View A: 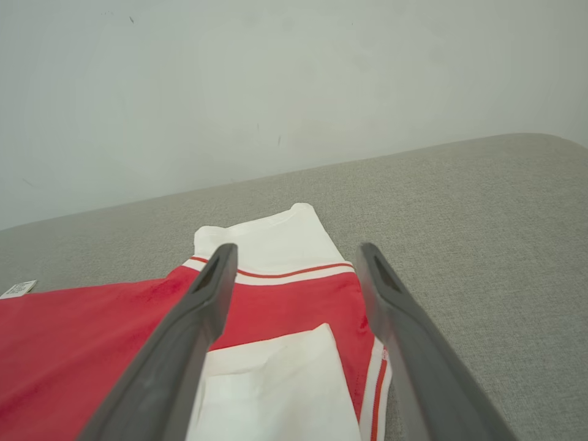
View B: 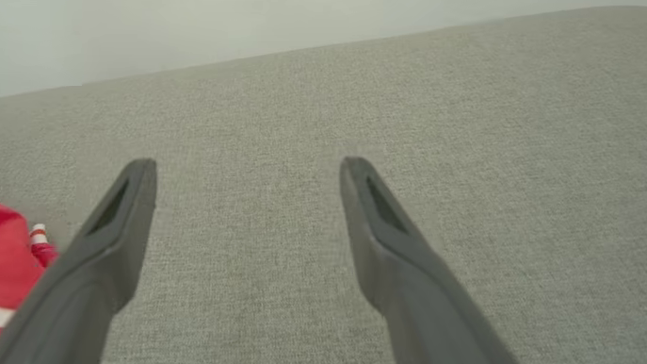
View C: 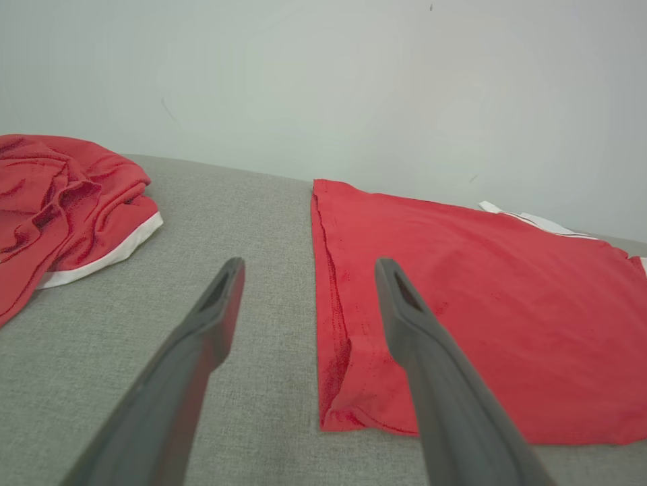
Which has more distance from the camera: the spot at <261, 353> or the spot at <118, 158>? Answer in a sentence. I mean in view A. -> Ranking the spot at <118, 158> and the spot at <261, 353> by depth, the farther comes out as the spot at <118, 158>.
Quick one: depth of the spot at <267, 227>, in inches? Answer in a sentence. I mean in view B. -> The spot at <267, 227> has a depth from the camera of 9.6 inches.
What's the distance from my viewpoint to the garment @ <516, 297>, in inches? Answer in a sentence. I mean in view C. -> From the lens, the garment @ <516, 297> is about 11.6 inches away.
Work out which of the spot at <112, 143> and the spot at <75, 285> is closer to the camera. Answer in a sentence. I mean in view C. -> For the spot at <112, 143> versus the spot at <75, 285>, closer to the camera is the spot at <75, 285>.
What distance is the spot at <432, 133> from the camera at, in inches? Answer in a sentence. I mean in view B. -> The distance from the camera to the spot at <432, 133> is 11.6 inches.
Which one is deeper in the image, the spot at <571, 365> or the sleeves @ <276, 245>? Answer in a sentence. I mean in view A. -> Of the two, the sleeves @ <276, 245> and the spot at <571, 365>, the farther is the sleeves @ <276, 245>.
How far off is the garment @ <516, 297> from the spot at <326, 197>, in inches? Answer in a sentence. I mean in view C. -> The actual distance between the spot at <326, 197> and the garment @ <516, 297> is close to 8.3 inches.
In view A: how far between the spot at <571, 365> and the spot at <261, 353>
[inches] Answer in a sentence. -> The Euclidean distance from the spot at <571, 365> to the spot at <261, 353> measures 7.6 inches.
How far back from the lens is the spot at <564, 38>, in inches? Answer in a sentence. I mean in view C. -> The distance between the lens and the spot at <564, 38> is 19.9 inches.
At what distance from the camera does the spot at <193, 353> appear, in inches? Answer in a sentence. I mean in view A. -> The spot at <193, 353> is at a depth of 2.8 inches.
